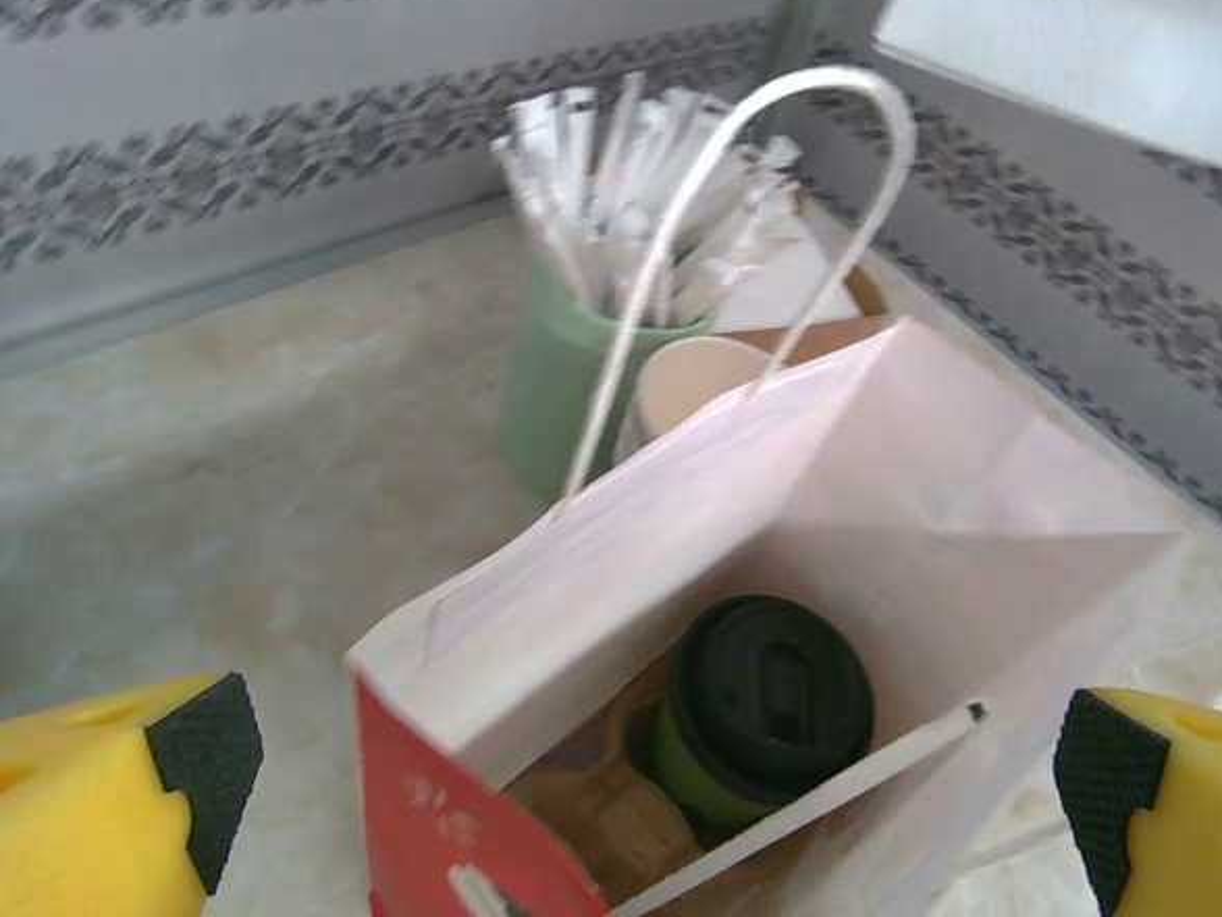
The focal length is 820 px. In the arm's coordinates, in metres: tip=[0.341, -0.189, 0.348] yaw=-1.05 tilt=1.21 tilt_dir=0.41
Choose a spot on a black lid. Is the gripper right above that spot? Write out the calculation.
Black lid: at (774, 683)
Where the gripper would land: (550, 880)
Offset right in the image: about 0.105 m
Offset up in the image: about 0.108 m
Image right, in the arm's axes = (cos(yaw), sin(yaw)) = (cos(-1.05), sin(-1.05)) = (0.498, -0.867)
Image up, in the arm's axes = (-sin(yaw), cos(yaw)) = (0.867, 0.498)
Move = offset right * image right + offset up * image up = 0.105 * (0.498, -0.867) + 0.108 * (0.867, 0.498) = (0.146, -0.037) m
Target = tip + move = (0.341, -0.189) + (0.146, -0.037) = (0.487, -0.226) m
Length of the move = sqrt(0.146^2 + (-0.037)^2) = 0.151 m
Lined up (within 0.02 m)? 0.151 >= 0.02, so no
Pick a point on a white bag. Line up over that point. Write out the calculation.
White bag: at (888, 489)
Where the gripper would land: (550, 880)
Offset right in the image: about 0.129 m
Offset up in the image: about 0.158 m
Image right, in the arm's axes = (cos(yaw), sin(yaw)) = (cos(-1.05), sin(-1.05)) = (0.498, -0.867)
Image up, in the arm's axes = (-sin(yaw), cos(yaw)) = (0.867, 0.498)
Move = offset right * image right + offset up * image up = 0.129 * (0.498, -0.867) + 0.158 * (0.867, 0.498) = (0.201, -0.033) m
Target = tip + move = (0.341, -0.189) + (0.201, -0.033) = (0.542, -0.222) m
Length of the move = sqrt(0.201^2 + (-0.033)^2) = 0.204 m
Lined up before moving (within 0.02 m)? 0.204 >= 0.02, so no
